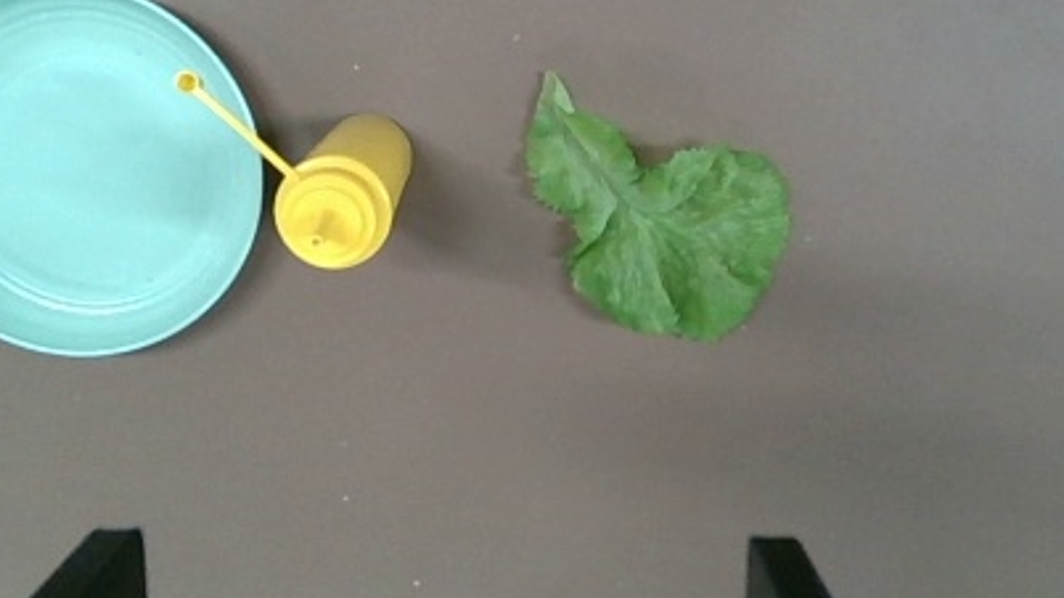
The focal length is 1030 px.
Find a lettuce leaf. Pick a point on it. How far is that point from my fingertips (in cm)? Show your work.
Where the fingertips would meet: pixel (455, 559), depth ≈ 16.4 cm
Lettuce leaf: pixel (684, 236), depth ≈ 55.7 cm
Forward = object depth - fingertip depth = 55.7 - 16.4 = 39.3 cm
Right of the fingertips ≈ 9.8 cm
Down from the fingertips ≈ -3.3 cm
Straight-line distance = √(forward² + right² + down²) = √(39.3² + 9.8² + (-3.3)²) = 40.6 cm
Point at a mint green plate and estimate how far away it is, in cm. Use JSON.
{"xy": [67, 197], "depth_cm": 54.8}
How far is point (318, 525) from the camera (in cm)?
59.6
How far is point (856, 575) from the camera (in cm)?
61.1
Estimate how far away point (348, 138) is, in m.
0.467
